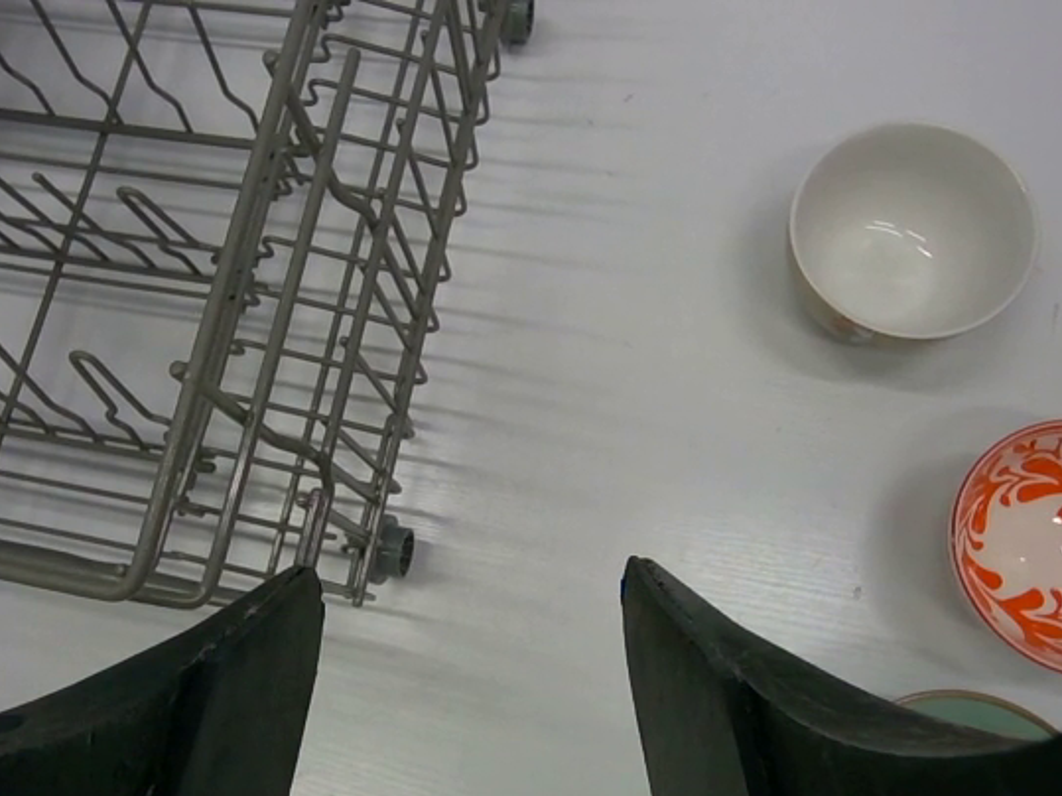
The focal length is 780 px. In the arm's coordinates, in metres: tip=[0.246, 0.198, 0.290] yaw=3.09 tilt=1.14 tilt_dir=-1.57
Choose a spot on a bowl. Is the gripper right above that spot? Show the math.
Bowl: pixel (913, 231)
Where the gripper would land: (543, 649)
Error right in the image ≈ 0.203 m
Error up in the image ≈ 0.214 m
Image right, in the arm's axes = (cos(yaw), sin(yaw)) = (cos(3.09), sin(3.09)) = (-0.999, 0.052)
Image up, in the arm's axes = (-sin(yaw), cos(yaw)) = (-0.052, -0.999)
Move = error right * image right + error up * image up = 0.203 * (-0.999, 0.052) + 0.214 * (-0.052, -0.999) = (-0.214, -0.203) m
Target = tip + move = (0.246, 0.198) + (-0.214, -0.203) = (0.032, -0.005) m
Length of the move = sqrt((-0.214)^2 + (-0.203)^2) = 0.295 m
Lined up (within 0.02 m)? 0.295 >= 0.02, so no
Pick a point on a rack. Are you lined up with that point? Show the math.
Rack: pixel (160, 221)
Where the gripper would land: (543, 649)
Error right in the image ≈ -0.221 m
Error up in the image ≈ 0.251 m
Image right, in the arm's axes = (cos(yaw), sin(yaw)) = (cos(3.09), sin(3.09)) = (-0.999, 0.052)
Image up, in the arm's axes = (-sin(yaw), cos(yaw)) = (-0.052, -0.999)
Move = error right * image right + error up * image up = -0.221 * (-0.999, 0.052) + 0.251 * (-0.052, -0.999) = (0.208, -0.262) m
Target = tip + move = (0.246, 0.198) + (0.208, -0.262) = (0.454, -0.064) m
Length of the move = sqrt(0.208^2 + (-0.262)^2) = 0.335 m
Lined up (within 0.02 m)? 0.335 >= 0.02, so no
